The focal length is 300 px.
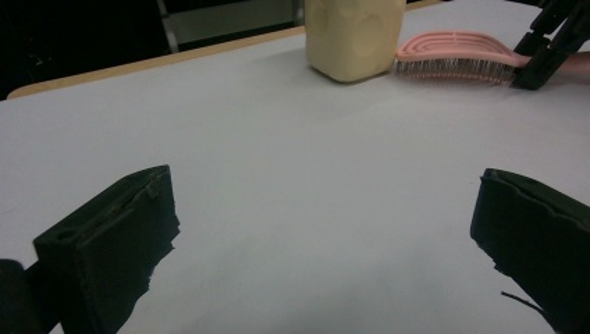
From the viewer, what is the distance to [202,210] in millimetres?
197

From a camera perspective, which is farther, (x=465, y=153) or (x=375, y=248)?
(x=465, y=153)

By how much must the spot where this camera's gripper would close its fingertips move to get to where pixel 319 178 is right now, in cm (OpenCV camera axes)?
(0.8, 0.1, 10.2)

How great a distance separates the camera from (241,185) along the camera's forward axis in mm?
213

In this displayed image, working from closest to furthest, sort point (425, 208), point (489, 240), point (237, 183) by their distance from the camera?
point (489, 240), point (425, 208), point (237, 183)

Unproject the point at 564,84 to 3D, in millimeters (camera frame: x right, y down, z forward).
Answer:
(277, -86, 309)

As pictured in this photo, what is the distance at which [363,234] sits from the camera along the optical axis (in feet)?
0.584

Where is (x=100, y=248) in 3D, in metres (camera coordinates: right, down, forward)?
(-0.039, 0.016, 0.060)

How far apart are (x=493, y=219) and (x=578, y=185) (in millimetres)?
179

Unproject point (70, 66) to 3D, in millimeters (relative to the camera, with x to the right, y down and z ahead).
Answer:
(-1141, -514, 1520)

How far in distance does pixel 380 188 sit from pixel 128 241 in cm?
16.8

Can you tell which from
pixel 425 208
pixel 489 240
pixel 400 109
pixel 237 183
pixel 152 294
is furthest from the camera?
pixel 400 109

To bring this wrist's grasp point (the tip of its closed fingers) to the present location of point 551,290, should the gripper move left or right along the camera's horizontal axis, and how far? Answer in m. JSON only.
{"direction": "right", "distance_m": 0.048}

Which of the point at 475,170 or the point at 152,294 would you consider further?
the point at 475,170

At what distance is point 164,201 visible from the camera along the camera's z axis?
0.269 feet

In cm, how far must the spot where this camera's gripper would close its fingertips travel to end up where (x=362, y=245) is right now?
7.5

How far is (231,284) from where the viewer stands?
0.516 ft

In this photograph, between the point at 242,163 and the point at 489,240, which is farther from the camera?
the point at 242,163

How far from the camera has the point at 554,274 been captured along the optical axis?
6.6cm

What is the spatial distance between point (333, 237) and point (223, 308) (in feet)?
0.232

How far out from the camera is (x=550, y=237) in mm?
66

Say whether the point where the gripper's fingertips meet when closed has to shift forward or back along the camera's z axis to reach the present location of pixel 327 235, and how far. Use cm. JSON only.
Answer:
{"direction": "forward", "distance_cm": 6.5}

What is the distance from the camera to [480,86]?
0.311 metres

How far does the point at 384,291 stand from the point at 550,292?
91mm

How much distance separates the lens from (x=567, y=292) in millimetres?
63

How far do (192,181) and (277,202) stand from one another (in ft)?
0.219

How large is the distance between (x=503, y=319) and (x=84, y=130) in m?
0.340
